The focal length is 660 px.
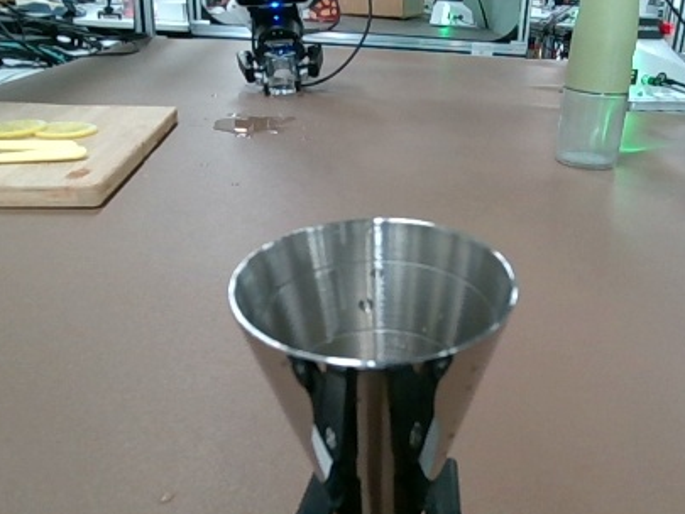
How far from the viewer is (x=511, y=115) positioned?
0.966 metres

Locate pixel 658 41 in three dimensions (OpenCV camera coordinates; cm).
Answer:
(55.4, -38.0, 108.2)

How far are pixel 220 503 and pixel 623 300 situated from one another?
0.900 ft

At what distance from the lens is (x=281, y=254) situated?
13.2cm

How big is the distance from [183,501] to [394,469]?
15.4cm

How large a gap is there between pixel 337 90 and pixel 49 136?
554mm

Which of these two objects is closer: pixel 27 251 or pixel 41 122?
pixel 27 251

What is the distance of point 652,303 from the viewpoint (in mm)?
392

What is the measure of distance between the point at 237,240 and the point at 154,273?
7.2 centimetres

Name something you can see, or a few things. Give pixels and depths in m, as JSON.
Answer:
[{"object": "jigger", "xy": [372, 345], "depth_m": 0.141}]

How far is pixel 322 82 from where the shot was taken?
1195 mm

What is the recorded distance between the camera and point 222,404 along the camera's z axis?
11.64 inches

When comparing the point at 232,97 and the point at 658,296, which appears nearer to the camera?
the point at 658,296

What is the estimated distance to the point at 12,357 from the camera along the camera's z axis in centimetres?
33.2

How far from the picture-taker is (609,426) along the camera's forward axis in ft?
0.913

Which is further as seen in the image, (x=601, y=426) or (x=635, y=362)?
(x=635, y=362)

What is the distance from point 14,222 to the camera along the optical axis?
49.9cm

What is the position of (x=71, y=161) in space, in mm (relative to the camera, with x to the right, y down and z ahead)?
(-227, -82, 588)
